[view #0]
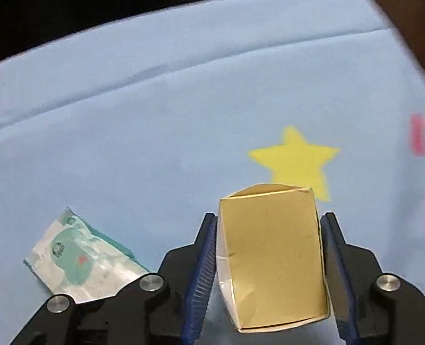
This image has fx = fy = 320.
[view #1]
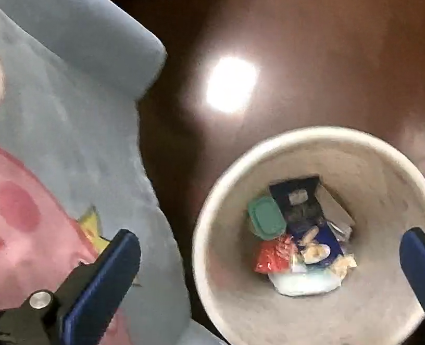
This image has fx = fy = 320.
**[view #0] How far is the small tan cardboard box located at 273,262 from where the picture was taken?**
Estimated at 10.8 centimeters.

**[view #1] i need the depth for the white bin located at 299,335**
Estimated at 29.5 centimeters.

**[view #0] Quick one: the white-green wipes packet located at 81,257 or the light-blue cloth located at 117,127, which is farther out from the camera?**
The light-blue cloth is more distant.

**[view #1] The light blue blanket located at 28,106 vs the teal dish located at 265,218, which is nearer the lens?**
The light blue blanket, by the look of it.

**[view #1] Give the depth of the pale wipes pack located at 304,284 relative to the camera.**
The depth is 40.5 centimeters.

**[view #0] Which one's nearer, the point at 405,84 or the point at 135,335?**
The nearer one is the point at 135,335.

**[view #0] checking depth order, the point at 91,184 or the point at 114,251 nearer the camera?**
Going with the point at 114,251.

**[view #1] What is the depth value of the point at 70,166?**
19.6 centimeters.

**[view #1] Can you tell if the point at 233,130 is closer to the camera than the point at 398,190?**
No.

